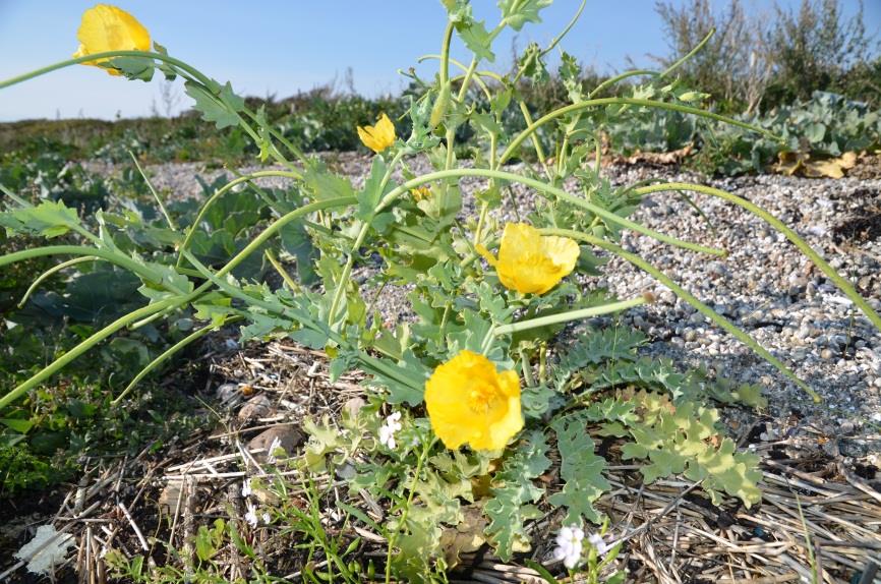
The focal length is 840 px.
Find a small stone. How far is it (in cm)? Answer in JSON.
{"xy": [283, 438], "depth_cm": 82.2}
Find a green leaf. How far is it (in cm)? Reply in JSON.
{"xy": [691, 450], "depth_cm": 64.9}
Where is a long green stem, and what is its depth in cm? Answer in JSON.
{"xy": [541, 189], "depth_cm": 51.6}
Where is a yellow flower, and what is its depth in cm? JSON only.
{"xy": [531, 258], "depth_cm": 56.4}
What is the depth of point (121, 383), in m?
0.912
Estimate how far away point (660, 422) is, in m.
0.680
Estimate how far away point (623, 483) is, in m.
0.724
